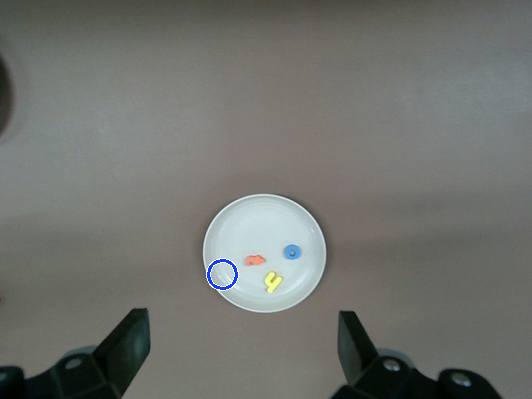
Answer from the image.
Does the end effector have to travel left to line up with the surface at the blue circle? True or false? true
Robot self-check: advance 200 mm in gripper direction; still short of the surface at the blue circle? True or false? true
